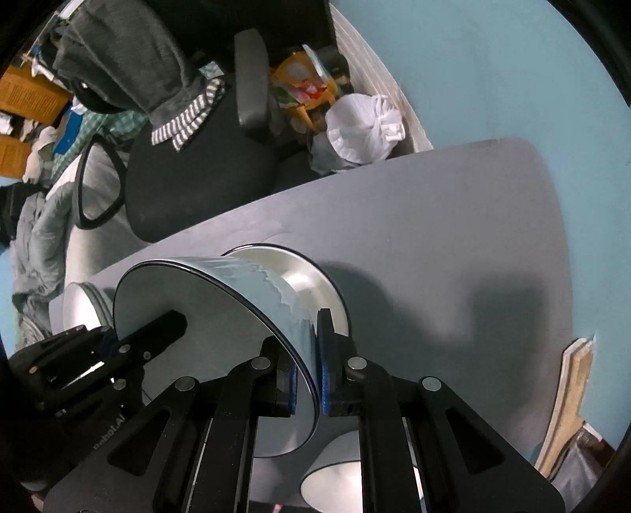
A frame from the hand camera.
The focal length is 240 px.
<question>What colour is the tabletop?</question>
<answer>The tabletop is grey.</answer>
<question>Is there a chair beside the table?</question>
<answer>Yes, there is a chair beside the table.</answer>
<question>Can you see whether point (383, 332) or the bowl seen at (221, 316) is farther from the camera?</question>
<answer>point (383, 332)</answer>
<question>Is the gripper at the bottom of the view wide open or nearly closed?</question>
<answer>Nearly closed</answer>
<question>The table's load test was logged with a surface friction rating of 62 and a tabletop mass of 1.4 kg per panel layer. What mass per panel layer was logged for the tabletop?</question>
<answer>1.4 kg</answer>
